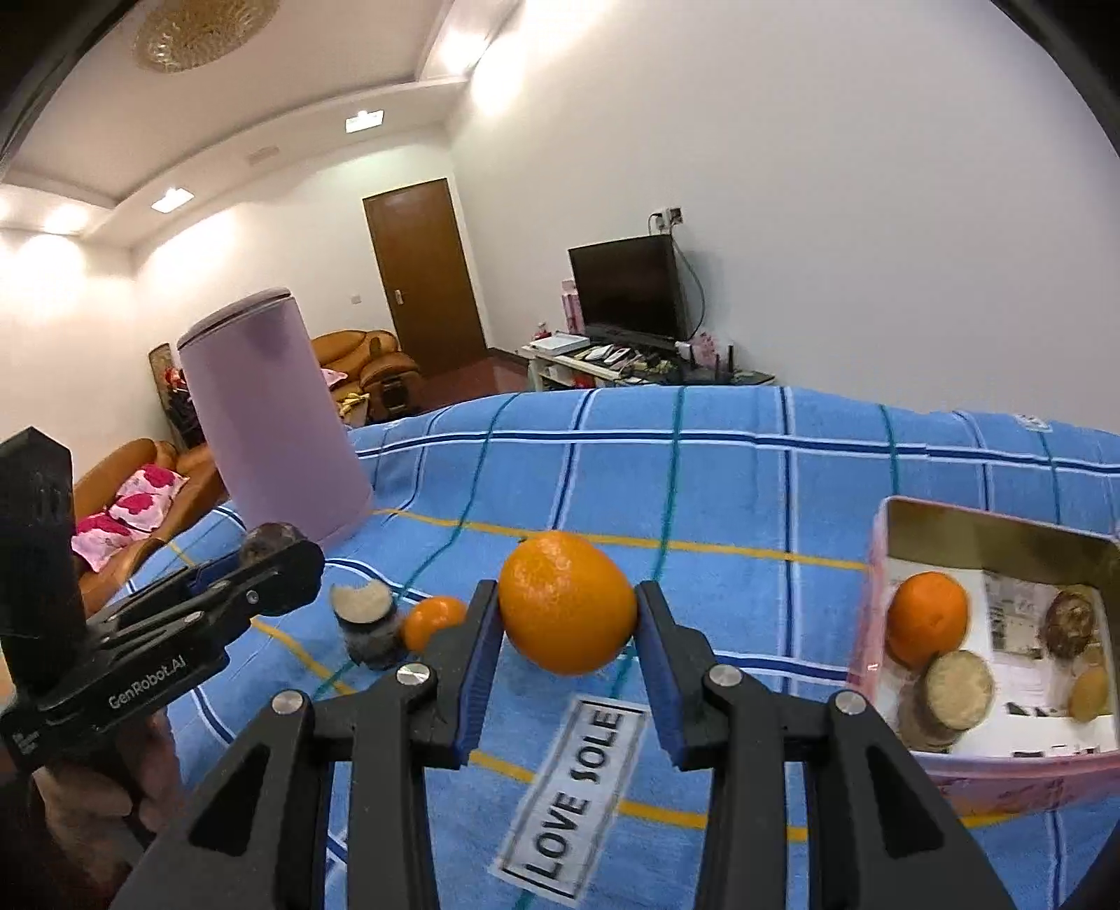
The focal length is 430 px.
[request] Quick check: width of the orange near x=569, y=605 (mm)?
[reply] 39 millimetres.
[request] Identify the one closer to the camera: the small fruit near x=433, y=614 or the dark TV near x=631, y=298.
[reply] The small fruit.
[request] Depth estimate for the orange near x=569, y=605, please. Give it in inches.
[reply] 4.0 inches.
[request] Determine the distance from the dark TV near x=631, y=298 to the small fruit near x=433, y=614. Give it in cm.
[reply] 181.4 centimetres.
